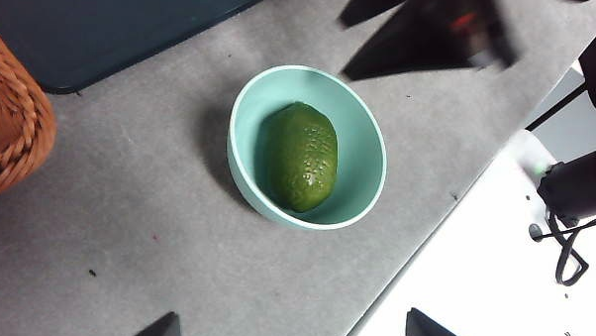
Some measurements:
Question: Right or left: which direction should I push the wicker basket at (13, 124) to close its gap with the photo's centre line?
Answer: right

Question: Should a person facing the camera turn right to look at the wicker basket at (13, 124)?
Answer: yes

